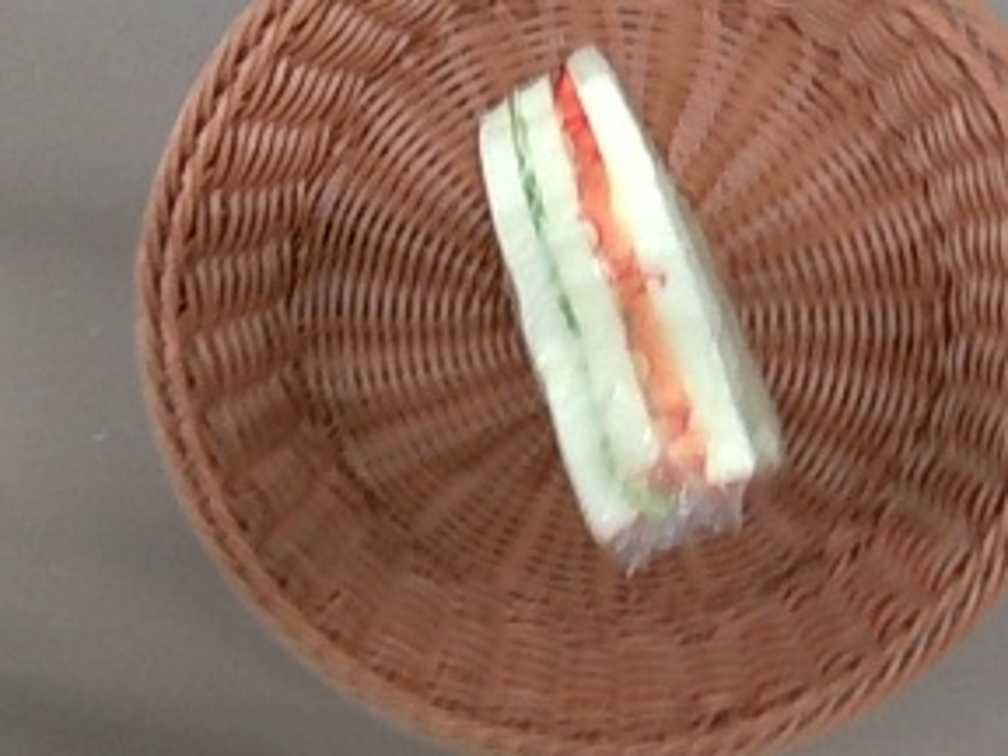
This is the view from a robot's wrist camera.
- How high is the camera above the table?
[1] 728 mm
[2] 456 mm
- 2
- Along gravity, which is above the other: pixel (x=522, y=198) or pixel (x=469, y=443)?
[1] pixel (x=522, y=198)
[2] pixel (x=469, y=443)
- 1
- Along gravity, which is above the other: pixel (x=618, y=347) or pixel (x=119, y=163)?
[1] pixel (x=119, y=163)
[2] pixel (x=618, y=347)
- 2
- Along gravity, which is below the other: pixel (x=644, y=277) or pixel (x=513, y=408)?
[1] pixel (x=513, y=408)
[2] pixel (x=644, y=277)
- 1
